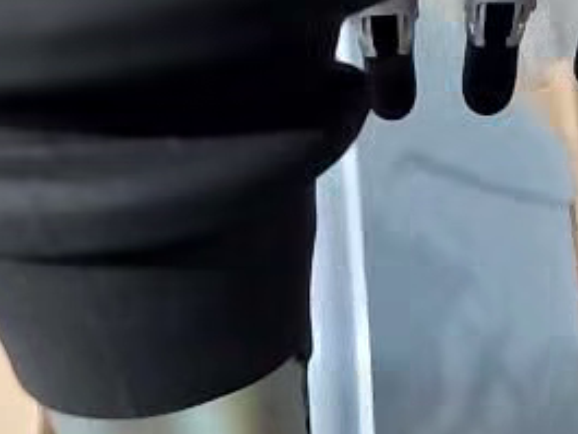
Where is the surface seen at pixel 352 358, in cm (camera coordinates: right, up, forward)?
(2.6, -5.7, 26.3)

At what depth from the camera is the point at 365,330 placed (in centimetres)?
26.8

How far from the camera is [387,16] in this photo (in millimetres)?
144

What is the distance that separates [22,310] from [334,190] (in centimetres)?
21.7

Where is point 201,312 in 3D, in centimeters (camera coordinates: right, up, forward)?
(-0.8, -0.9, 6.6)

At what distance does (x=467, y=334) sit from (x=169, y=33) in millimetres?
309

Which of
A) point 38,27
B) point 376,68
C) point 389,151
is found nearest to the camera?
point 38,27

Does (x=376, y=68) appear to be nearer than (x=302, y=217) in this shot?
No

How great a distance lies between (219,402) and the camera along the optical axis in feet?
0.233

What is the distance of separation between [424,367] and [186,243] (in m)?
0.252

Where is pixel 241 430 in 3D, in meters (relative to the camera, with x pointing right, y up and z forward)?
(-0.005, -0.024, 0.074)

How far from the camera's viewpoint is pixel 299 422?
81 millimetres

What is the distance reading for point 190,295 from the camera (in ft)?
0.214

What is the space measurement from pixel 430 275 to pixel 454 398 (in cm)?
6.1

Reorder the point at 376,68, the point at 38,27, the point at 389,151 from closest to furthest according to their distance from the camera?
the point at 38,27, the point at 376,68, the point at 389,151

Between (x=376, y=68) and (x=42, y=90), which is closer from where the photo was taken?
(x=42, y=90)

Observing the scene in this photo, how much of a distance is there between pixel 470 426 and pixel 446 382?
3.1 cm

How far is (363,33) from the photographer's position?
150mm

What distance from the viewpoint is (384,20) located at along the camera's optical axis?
0.478 ft

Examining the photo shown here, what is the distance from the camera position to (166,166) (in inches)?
2.28

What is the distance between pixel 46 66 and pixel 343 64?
0.095ft

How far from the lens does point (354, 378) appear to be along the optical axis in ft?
0.856
